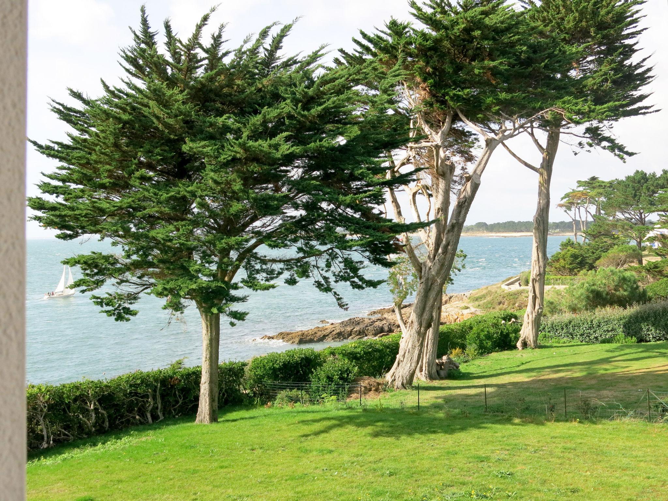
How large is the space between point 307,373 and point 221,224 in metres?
6.83

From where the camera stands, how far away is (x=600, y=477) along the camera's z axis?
901 cm

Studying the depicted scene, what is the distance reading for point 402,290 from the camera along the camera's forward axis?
20.6 m

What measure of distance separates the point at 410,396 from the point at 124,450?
8507 mm

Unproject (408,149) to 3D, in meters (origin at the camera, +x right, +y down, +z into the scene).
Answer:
(2.59, -3.50, 17.50)

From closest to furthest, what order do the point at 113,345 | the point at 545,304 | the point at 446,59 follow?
1. the point at 446,59
2. the point at 545,304
3. the point at 113,345

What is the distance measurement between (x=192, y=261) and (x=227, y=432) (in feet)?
15.0

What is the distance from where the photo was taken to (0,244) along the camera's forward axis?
66cm

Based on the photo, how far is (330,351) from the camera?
18469 millimetres

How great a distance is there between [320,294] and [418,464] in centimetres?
5721

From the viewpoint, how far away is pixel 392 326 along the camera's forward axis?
36.2 metres

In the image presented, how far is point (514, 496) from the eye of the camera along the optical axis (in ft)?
27.0

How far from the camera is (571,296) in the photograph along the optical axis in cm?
2797

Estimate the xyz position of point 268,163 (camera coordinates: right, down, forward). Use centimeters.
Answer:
(-150, -197, 1154)

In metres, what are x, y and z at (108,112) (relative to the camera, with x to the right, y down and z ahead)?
(-5.14, -3.15, 11.51)

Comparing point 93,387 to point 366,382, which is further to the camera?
point 366,382

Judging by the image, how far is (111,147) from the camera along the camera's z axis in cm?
1180

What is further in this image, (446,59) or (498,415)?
(446,59)

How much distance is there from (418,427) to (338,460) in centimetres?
294

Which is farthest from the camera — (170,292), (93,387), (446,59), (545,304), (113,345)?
(113,345)

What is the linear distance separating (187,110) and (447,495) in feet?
30.0

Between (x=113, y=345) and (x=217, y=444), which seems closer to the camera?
(x=217, y=444)

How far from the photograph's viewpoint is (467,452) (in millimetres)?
10602
